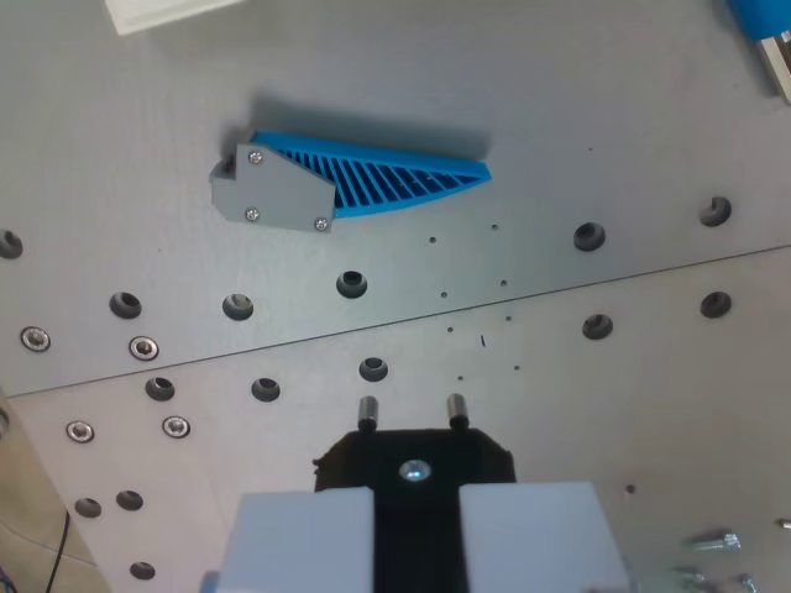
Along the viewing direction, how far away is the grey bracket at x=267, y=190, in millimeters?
around 378 millimeters
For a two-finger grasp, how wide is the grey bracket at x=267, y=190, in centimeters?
around 3.8 centimeters
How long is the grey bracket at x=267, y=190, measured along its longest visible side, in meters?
around 0.062 meters
